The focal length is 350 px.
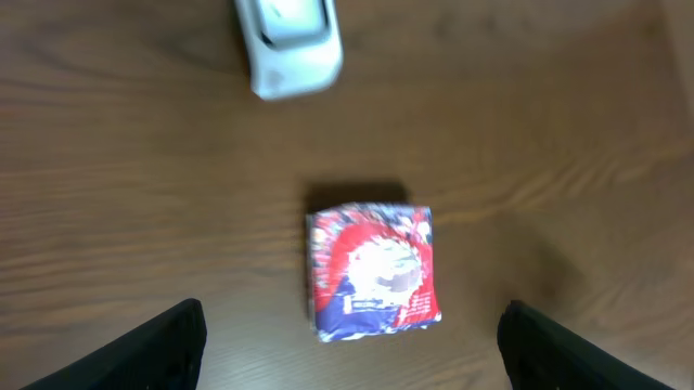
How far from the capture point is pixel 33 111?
303mm

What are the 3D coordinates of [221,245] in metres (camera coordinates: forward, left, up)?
(0.344, 0.125, -0.049)

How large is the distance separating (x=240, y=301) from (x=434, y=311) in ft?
0.637

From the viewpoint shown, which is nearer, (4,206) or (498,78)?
(4,206)

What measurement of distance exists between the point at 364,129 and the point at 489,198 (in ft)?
0.642

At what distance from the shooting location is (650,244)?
581mm

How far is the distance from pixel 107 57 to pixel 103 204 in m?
0.138

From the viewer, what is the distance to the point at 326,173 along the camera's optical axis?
39.2 cm

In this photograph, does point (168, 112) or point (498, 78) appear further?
point (498, 78)

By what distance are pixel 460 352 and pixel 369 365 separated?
12.1 cm

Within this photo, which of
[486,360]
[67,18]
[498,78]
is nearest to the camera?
[67,18]

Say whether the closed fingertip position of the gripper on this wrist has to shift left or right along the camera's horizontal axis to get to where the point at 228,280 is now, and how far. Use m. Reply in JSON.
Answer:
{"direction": "left", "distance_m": 0.117}

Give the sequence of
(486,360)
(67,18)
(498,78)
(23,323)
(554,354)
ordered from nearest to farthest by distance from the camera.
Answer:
(554,354)
(23,323)
(67,18)
(486,360)
(498,78)

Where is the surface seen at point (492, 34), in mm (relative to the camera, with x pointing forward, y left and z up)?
(510, -208, 236)

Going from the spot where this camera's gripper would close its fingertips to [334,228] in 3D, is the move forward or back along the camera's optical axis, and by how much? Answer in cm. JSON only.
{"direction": "forward", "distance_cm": 23.3}

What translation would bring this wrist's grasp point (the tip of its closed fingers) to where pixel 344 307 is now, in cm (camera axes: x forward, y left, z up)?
(23.0, 0.4, -6.9)

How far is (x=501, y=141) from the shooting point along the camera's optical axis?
1.607ft

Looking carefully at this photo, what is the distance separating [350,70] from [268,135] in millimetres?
130

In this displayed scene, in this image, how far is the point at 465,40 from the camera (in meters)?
0.490

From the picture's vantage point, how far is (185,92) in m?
0.349

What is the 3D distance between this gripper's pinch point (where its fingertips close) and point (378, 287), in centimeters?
24.4

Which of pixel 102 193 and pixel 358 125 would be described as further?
pixel 358 125

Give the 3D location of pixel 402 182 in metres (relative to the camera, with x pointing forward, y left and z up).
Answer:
(0.426, -0.064, 0.016)

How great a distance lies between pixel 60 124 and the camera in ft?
1.012

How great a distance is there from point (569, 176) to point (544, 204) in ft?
0.239

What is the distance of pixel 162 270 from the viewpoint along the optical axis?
323 millimetres

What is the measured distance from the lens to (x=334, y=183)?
0.394 metres
